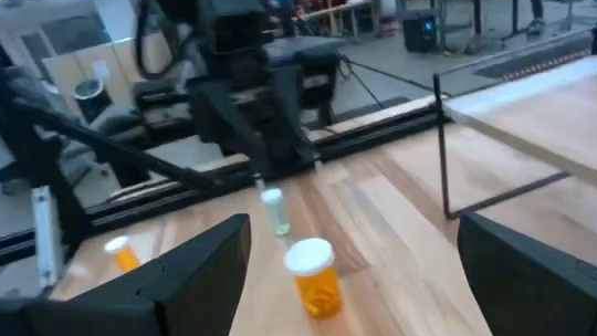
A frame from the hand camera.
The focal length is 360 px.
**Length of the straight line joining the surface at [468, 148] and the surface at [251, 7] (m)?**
0.439 m

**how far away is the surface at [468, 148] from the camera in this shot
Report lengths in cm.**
Roughly 57.5 cm from the viewpoint.

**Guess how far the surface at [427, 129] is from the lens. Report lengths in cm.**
Depth: 68.6 cm.

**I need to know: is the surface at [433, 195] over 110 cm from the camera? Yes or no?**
No

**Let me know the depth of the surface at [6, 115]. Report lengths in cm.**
It's roughly 53.2 cm from the lens.

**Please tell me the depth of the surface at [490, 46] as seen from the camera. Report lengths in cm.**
Around 409.9 cm.

